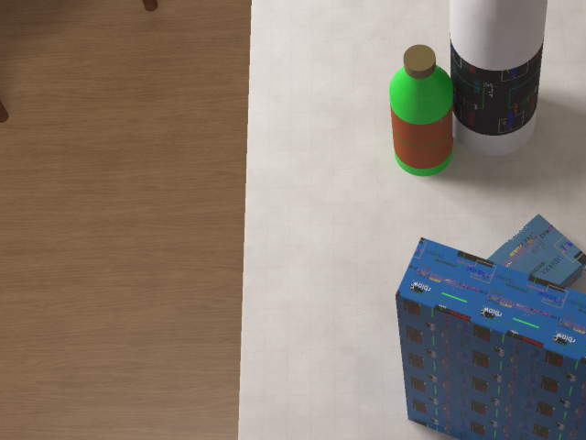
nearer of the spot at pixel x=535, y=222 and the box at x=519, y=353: the box at x=519, y=353
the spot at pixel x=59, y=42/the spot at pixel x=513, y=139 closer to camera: the spot at pixel x=513, y=139
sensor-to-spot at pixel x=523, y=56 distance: 1.15 metres
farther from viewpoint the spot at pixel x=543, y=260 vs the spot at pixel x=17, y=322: the spot at pixel x=17, y=322
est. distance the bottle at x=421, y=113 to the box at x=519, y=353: 0.34 metres
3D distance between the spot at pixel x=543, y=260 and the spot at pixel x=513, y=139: 0.14 metres
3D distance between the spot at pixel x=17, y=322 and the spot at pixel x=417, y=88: 1.30 metres
